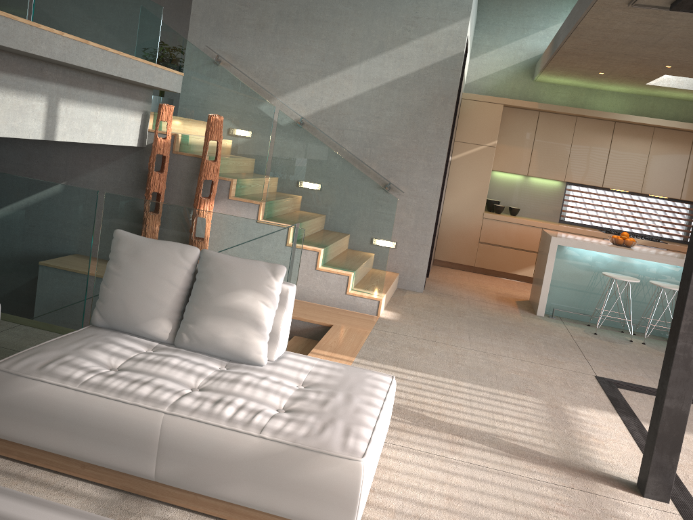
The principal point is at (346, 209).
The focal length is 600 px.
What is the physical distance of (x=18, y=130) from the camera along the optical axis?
423cm

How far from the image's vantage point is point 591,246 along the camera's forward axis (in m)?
6.51

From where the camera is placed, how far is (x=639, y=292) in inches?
260

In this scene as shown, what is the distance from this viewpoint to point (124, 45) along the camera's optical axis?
5146 millimetres

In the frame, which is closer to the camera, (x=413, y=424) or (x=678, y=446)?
(x=678, y=446)

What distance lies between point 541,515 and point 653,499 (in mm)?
722

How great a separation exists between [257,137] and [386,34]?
2.10m

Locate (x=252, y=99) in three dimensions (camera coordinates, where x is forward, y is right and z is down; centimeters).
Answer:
(578, -91, -106)

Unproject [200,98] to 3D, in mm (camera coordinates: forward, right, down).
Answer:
(5882, -1434, -1094)

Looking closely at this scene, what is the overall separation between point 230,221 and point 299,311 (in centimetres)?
192

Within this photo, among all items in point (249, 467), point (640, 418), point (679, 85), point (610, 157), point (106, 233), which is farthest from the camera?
point (610, 157)

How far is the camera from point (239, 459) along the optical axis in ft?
7.27

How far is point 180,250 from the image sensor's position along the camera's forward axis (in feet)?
9.96

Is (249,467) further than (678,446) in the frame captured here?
No

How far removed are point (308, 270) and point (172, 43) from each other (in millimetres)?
2602

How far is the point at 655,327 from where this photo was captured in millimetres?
6595

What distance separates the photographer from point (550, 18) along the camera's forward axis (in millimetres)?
8939

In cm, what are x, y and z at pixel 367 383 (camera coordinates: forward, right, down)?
(287, 10, 83)

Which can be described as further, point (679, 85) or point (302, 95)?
point (679, 85)

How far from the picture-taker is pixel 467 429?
3.45 meters

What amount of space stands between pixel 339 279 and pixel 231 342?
9.24 feet

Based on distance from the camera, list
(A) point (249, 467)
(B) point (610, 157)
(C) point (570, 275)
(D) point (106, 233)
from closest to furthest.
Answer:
(A) point (249, 467), (D) point (106, 233), (C) point (570, 275), (B) point (610, 157)

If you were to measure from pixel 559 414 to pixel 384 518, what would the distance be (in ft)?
6.21
